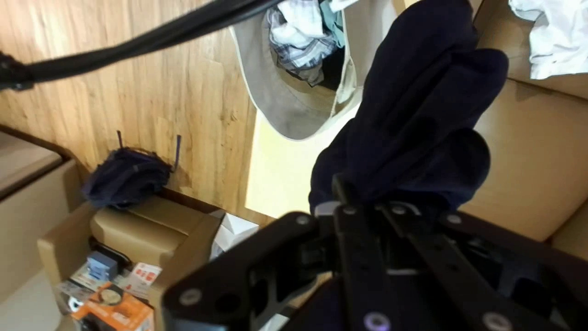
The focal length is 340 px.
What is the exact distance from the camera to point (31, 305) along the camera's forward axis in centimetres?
215.4

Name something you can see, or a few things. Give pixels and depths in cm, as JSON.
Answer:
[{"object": "pale wooden desk", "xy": [279, 184], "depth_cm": 142.7}]

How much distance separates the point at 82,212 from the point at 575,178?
244.1 cm

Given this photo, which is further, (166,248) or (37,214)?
(37,214)

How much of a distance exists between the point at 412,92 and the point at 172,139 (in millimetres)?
2049

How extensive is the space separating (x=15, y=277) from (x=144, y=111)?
1334mm

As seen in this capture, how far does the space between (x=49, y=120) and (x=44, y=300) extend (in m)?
1.19

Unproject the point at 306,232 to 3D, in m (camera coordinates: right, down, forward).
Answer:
(0.004, 0.023, 0.118)

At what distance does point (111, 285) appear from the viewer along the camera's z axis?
77.64 inches

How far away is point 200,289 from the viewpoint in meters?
0.09

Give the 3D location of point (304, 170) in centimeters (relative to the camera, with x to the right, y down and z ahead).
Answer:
(3.5, 1.8, 135.2)

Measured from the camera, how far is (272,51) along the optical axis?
950 millimetres

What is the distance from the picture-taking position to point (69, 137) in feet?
7.49

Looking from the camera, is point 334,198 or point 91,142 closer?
point 334,198

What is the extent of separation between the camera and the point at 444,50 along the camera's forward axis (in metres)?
0.15

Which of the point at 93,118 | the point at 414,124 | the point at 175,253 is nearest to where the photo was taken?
the point at 414,124

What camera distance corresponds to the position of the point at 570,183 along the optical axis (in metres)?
1.11

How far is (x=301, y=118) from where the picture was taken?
0.91 meters
